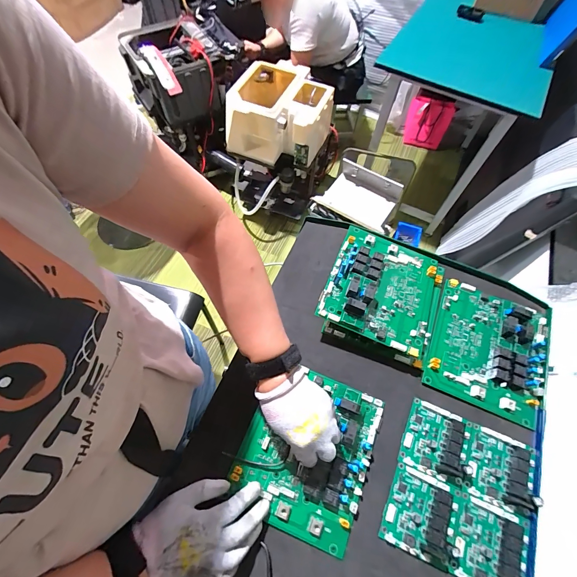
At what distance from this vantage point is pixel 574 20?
1.33 meters

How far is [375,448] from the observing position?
421 mm

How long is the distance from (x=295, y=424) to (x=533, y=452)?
0.35 m

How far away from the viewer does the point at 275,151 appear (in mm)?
1338

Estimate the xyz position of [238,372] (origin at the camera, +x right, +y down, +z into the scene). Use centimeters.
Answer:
(-8.0, 13.7, 48.6)

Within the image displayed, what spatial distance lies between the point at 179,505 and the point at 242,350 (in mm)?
198

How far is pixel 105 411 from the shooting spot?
9.69 inches

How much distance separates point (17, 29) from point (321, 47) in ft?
5.51

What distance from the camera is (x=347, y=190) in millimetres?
1304

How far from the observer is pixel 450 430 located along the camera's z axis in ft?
1.41

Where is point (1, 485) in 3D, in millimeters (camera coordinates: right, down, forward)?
(-158, 109, 166)

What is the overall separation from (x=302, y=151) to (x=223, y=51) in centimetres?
57.1

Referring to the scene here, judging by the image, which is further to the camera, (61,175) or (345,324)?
(345,324)

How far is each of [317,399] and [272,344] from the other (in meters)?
0.09

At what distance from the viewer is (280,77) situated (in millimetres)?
1368

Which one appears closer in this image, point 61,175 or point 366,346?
point 61,175

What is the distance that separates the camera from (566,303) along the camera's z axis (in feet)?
2.64

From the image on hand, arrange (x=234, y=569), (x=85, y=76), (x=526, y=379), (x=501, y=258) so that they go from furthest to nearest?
(x=501, y=258), (x=526, y=379), (x=234, y=569), (x=85, y=76)

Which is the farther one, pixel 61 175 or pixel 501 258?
pixel 501 258

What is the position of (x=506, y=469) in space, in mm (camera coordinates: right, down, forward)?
(303, 251, 407)

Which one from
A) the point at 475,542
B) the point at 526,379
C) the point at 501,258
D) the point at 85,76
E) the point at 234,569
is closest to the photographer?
the point at 85,76

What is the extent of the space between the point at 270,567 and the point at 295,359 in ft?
0.83

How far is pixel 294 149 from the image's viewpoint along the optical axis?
4.226ft
